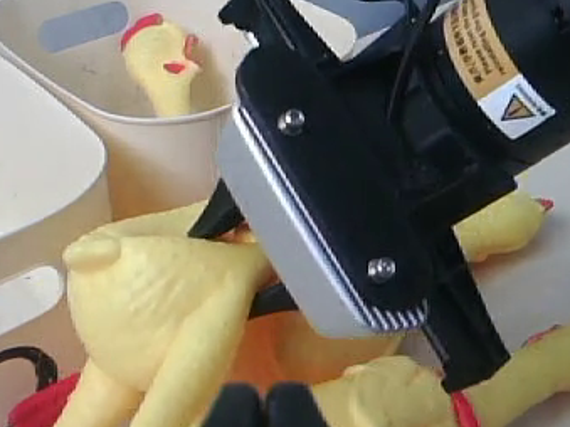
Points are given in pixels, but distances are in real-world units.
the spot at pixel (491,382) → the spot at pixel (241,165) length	21.9 cm
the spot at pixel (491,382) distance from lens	39.5 cm
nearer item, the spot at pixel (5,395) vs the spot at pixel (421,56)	the spot at pixel (421,56)
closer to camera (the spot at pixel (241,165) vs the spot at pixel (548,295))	the spot at pixel (241,165)
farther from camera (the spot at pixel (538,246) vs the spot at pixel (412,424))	the spot at pixel (538,246)
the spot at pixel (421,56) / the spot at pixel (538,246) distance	33.8 cm
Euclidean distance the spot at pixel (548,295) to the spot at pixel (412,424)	19.8 cm
